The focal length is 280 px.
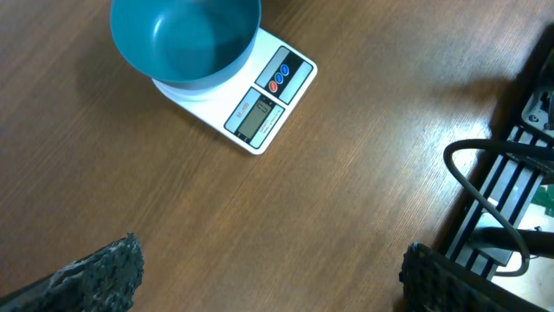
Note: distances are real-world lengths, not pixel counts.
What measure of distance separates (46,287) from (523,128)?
49.6 cm

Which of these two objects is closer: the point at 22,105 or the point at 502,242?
the point at 502,242

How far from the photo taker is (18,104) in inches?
15.82

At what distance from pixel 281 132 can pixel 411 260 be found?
0.31 m

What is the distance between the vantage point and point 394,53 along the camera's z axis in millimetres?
411

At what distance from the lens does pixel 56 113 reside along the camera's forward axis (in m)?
0.40

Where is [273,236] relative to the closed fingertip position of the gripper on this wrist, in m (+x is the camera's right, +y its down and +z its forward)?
(-0.004, 0.070, 0.271)

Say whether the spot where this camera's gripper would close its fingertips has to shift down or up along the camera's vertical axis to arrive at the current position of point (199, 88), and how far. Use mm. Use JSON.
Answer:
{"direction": "up", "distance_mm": 114}

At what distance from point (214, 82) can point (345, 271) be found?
11.21 inches

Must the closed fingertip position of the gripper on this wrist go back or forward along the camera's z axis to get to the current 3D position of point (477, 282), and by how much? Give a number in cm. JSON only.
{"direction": "back", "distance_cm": 2.8}

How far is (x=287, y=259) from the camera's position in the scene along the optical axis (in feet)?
1.19

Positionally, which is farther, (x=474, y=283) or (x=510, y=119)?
(x=510, y=119)

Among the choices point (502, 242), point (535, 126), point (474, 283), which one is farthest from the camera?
point (535, 126)

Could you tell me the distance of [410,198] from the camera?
375mm

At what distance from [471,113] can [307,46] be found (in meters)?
0.25

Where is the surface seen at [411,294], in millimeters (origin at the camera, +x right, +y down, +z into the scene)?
(46, 48, 96)

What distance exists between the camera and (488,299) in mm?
62

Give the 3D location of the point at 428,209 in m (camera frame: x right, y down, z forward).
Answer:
(0.200, 0.070, 0.372)

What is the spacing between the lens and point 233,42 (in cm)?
37.5

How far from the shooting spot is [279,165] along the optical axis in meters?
0.38

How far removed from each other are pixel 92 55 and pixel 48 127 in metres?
0.12

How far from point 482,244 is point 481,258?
0.02 meters

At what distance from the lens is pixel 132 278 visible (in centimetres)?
8.9

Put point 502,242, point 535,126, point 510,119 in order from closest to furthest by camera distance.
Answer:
1. point 502,242
2. point 535,126
3. point 510,119

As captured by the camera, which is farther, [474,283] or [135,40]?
[135,40]

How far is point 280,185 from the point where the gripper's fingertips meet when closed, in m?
0.28

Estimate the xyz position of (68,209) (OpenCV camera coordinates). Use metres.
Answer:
(-0.281, 0.071, 0.375)
